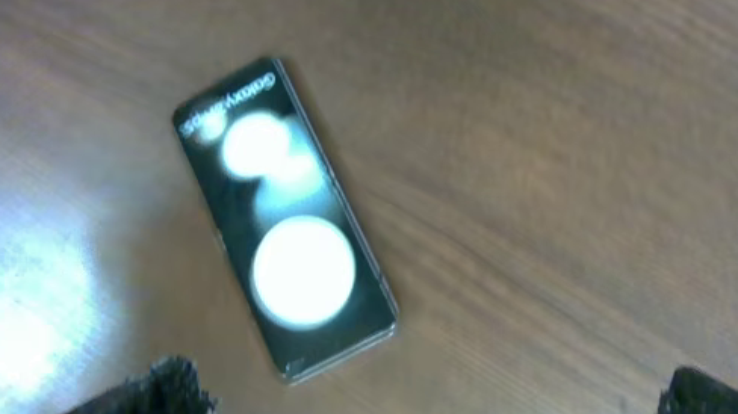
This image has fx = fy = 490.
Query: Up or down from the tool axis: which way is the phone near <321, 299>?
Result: It's down.
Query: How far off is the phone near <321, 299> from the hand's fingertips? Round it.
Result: It's 0.17 m.
